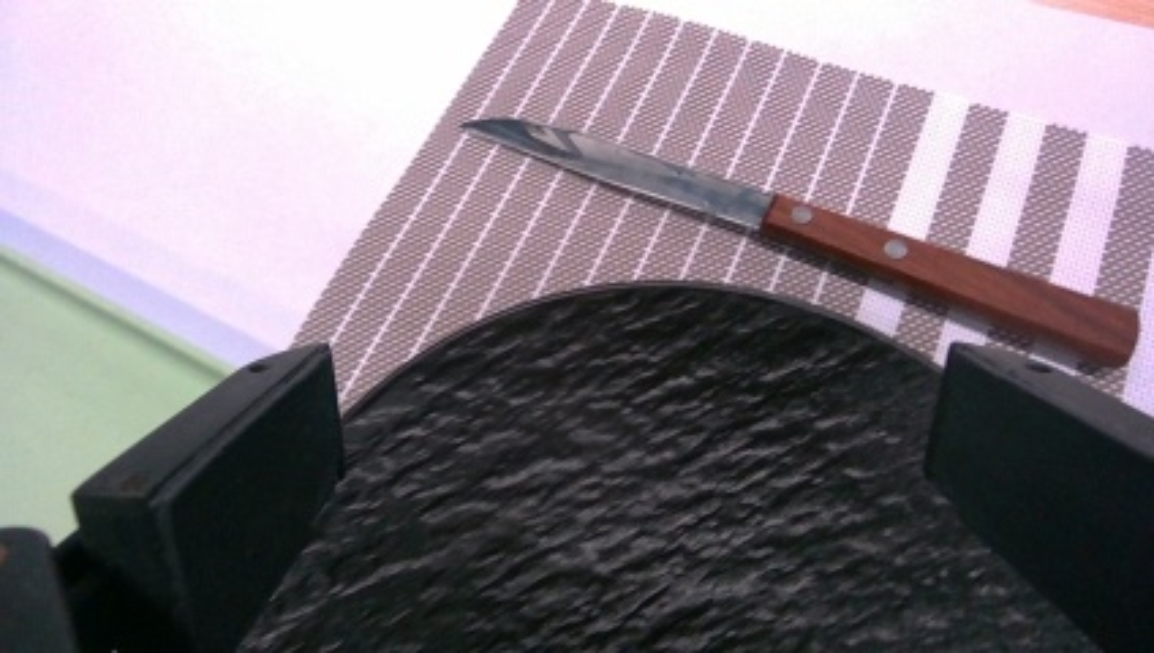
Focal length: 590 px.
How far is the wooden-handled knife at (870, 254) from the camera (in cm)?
17.0
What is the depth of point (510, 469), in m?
0.146
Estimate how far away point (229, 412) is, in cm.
6.8
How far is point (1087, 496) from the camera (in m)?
0.066
